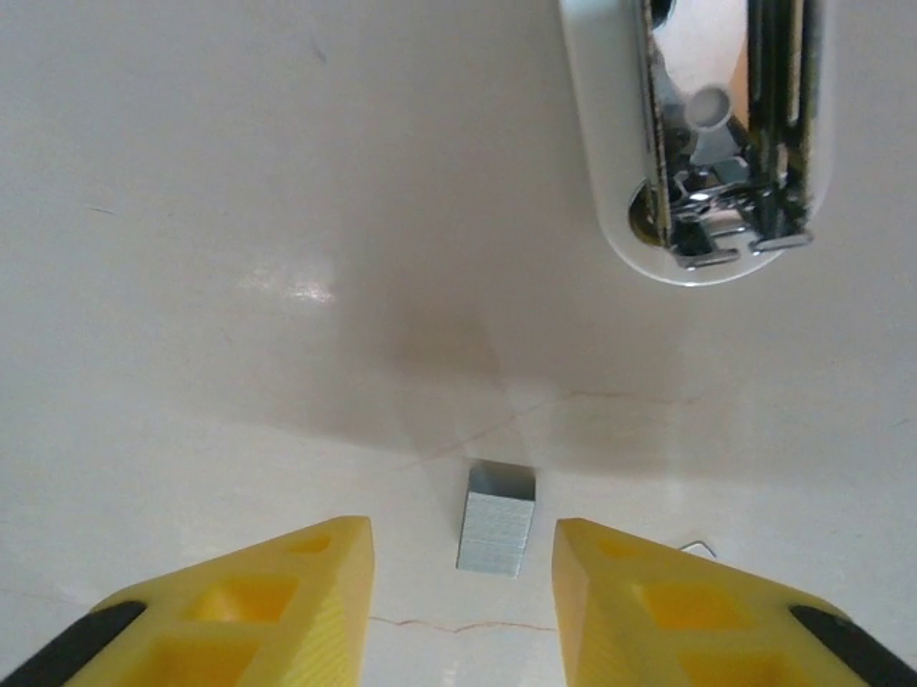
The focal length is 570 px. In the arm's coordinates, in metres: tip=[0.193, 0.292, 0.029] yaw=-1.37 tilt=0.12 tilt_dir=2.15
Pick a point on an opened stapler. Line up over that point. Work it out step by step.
Opened stapler: at (695, 158)
Spot straight below the gripper: (473, 480)
Gap right in the image: about 0.025 m
Gap up in the image: about 0.063 m
Image right, in the arm's axes = (cos(yaw), sin(yaw)) = (cos(-1.37), sin(-1.37)) = (0.199, -0.980)
Image up, in the arm's axes = (-sin(yaw), cos(yaw)) = (0.980, 0.199)
Move = gap right * image right + gap up * image up = 0.025 * (0.199, -0.980) + 0.063 * (0.980, 0.199) = (0.067, -0.012) m
New position = tip + move = (0.193, 0.292) + (0.067, -0.012) = (0.260, 0.280) m
Length of the move = sqrt(0.067^2 + (-0.012)^2) = 0.068 m
Lined up before the move (within 0.02 m)? 0.068 >= 0.02, so no
